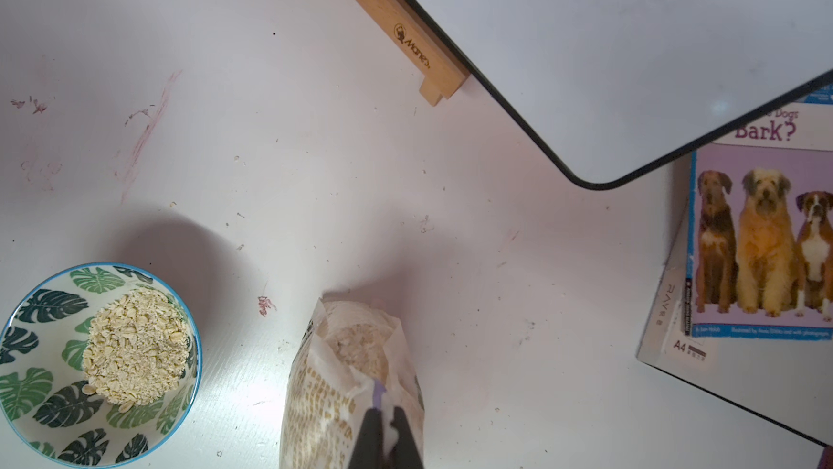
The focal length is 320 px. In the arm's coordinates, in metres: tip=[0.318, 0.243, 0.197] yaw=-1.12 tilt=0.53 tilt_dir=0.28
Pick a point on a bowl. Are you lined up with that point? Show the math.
Bowl: pixel (47, 350)
Spot straight below the gripper: (378, 406)
Error right in the image ≈ -0.215 m
Error up in the image ≈ -0.013 m, after correcting for the viewing angle (in raw pixels, the point is above the landing spot)
Image right, in the arm's axes = (cos(yaw), sin(yaw)) = (cos(-1.12), sin(-1.12)) = (0.436, -0.900)
Image up, in the arm's axes = (-sin(yaw), cos(yaw)) = (0.900, 0.436)
Move = error right × image right + error up × image up = -0.215 × (0.436, -0.900) + (-0.013) × (0.900, 0.436) = (-0.105, 0.188) m
Goal = tip + move = (0.318, 0.243) + (-0.105, 0.188) = (0.213, 0.431) m
Distance to move = √((-0.105)² + 0.188²) = 0.215 m
Lined up (within 0.02 m)? 0.215 ≥ 0.02, so no
